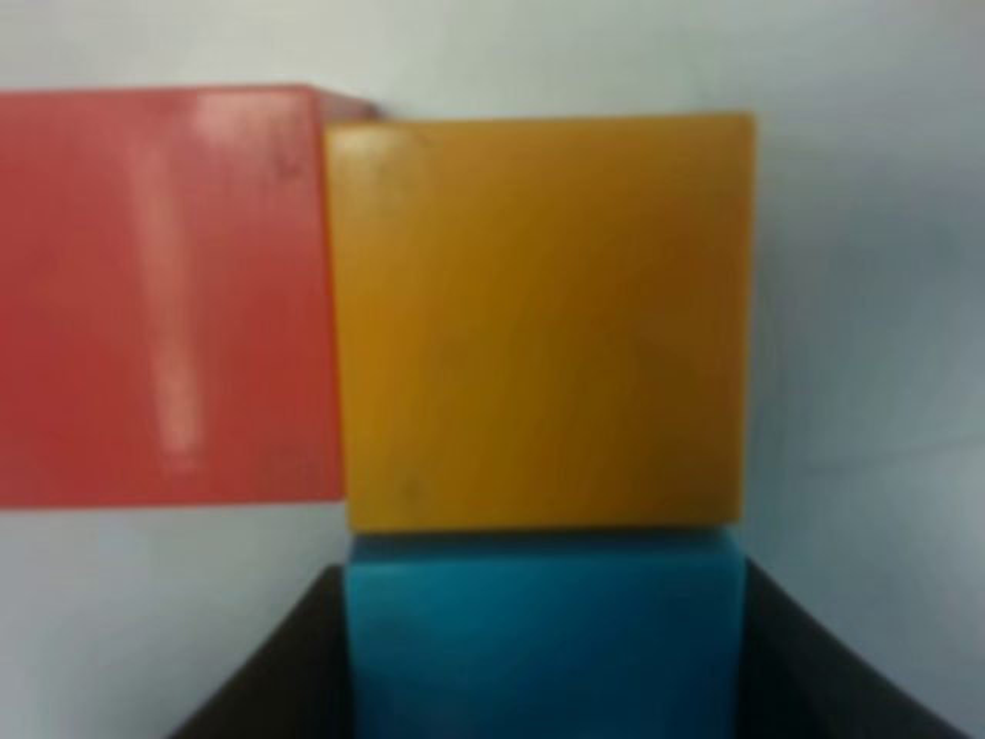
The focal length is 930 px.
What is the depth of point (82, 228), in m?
0.096
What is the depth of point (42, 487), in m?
0.102
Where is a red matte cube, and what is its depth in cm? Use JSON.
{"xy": [162, 293], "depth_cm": 9.8}
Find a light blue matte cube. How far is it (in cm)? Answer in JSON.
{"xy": [539, 641], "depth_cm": 9.6}
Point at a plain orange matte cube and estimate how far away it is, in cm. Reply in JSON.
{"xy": [539, 314], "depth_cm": 9.7}
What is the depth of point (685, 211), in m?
0.095
